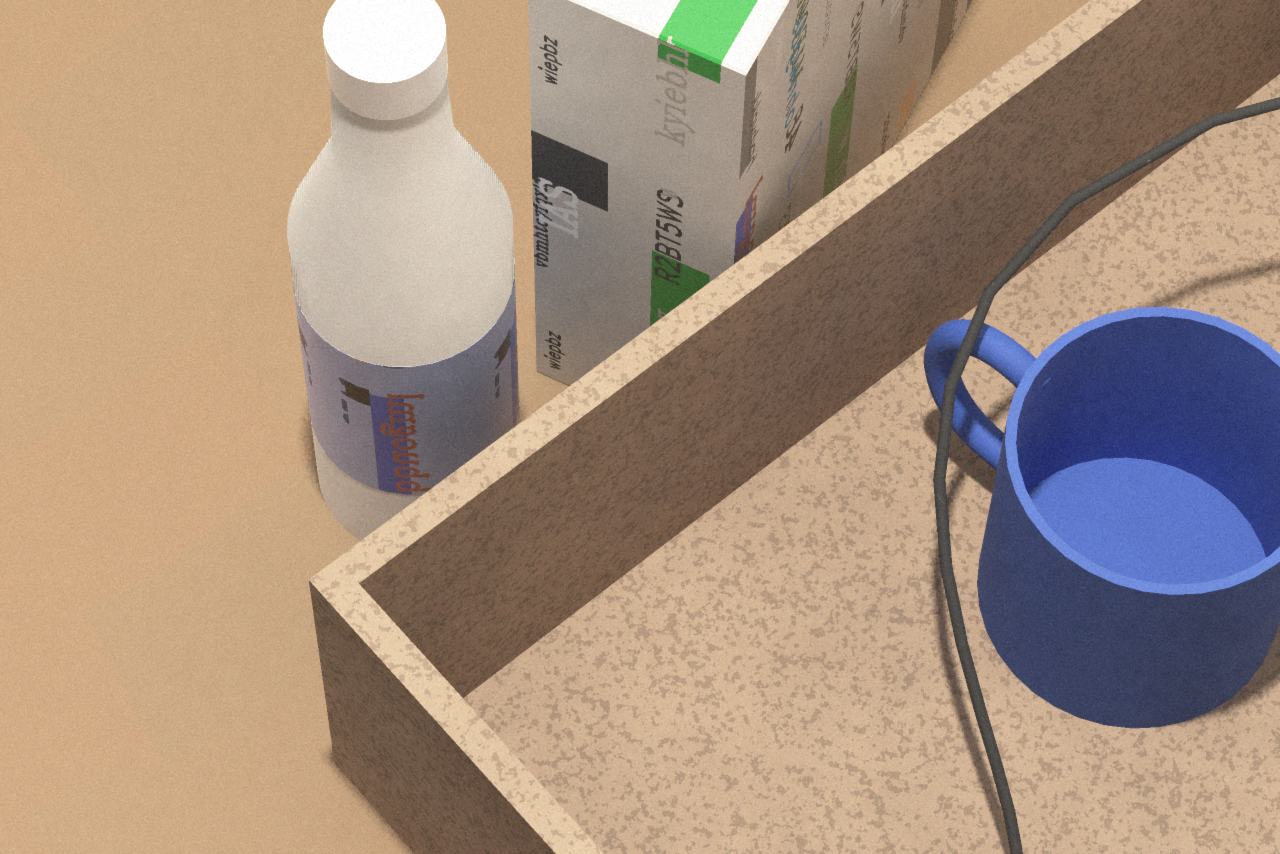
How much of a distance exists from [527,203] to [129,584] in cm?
17.3

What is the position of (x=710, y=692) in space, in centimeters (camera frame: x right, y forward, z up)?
(2.0, 114.9, -7.6)

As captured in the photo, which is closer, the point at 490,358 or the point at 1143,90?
the point at 490,358

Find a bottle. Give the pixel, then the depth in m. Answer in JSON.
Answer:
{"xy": [399, 272], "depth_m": 1.038}

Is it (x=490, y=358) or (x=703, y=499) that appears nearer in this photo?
(x=490, y=358)

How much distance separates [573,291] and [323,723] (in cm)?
14.3

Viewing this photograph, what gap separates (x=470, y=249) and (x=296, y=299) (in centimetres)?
6.1

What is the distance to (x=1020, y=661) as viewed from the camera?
3.749 ft

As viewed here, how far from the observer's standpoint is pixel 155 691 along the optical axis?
45.29 inches

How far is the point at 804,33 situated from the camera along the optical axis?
3.447 feet

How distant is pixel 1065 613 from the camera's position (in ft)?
3.60

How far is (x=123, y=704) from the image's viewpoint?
1.15 metres

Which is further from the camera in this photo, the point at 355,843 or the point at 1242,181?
the point at 1242,181

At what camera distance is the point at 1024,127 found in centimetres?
113.0

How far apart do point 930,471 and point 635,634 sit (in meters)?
0.10

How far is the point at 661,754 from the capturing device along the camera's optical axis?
44.87 inches

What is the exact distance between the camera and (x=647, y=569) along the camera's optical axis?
1.17 m

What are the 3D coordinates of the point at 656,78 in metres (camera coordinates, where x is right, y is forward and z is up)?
(0.004, 1.028, 0.089)
